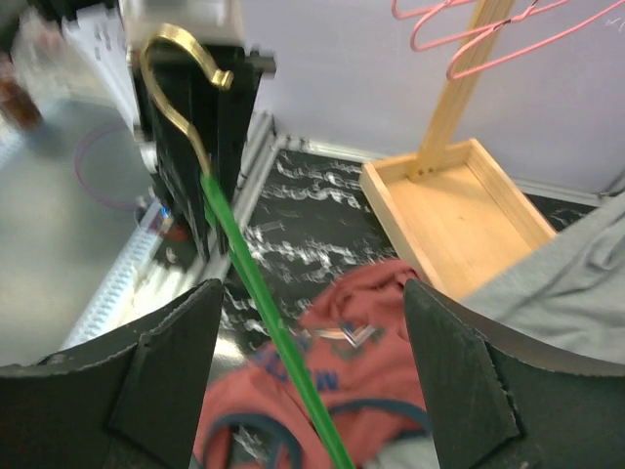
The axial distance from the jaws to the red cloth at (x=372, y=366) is 4 in.
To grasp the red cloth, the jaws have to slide right.
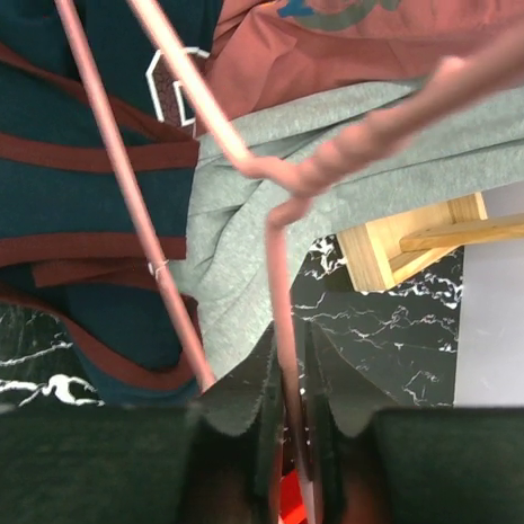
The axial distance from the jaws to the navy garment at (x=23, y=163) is 6 in.
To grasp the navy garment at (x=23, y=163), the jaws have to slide left.
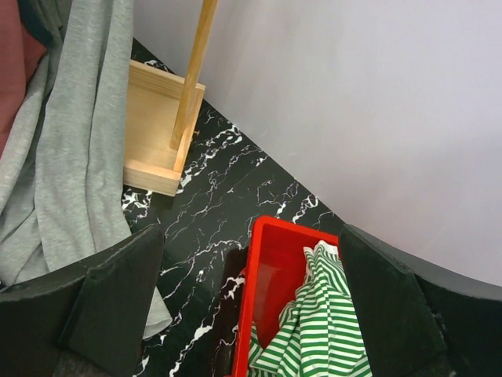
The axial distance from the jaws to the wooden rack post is 13 in.
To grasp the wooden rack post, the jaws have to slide left.
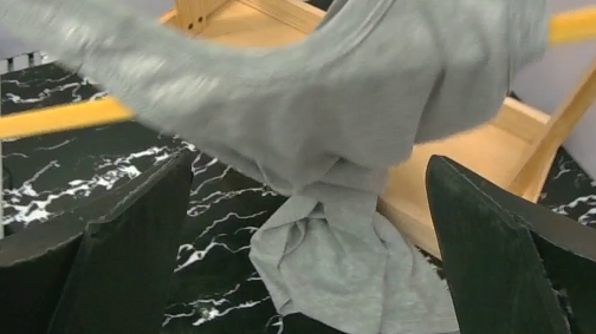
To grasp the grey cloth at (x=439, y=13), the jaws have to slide right.
